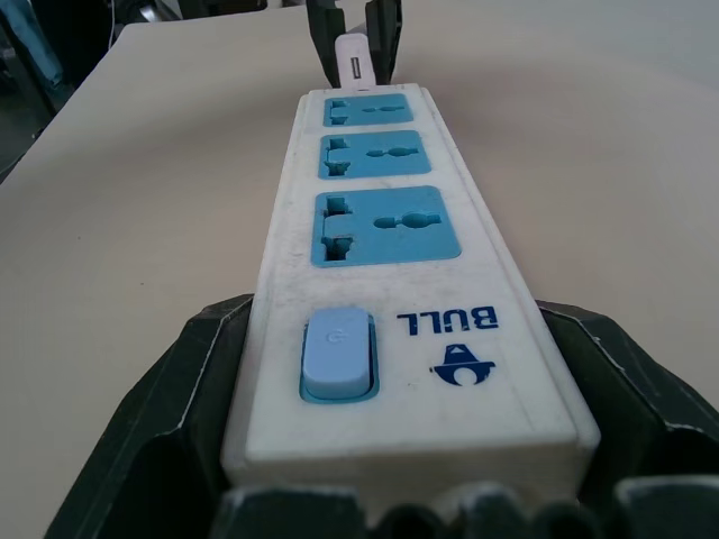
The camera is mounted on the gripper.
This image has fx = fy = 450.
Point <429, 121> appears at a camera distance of 6.3 in.
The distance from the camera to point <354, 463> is 2.5 in.
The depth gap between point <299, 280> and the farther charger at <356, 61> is 5.7 in.
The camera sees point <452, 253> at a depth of 3.7 in.
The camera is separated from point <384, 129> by 6.0 in.
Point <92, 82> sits 14.6 in from the camera.
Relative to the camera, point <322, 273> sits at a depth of 3.6 in.
